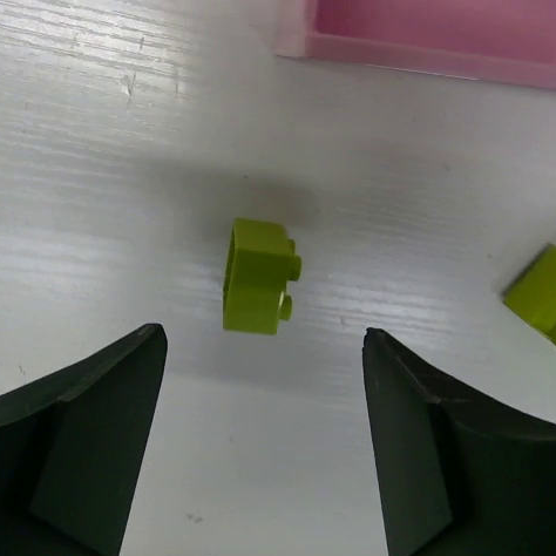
Question: I need the distance between the fingertips and the yellow-green lego at 262,258. In inches, please. Digits only.
Answer: 1

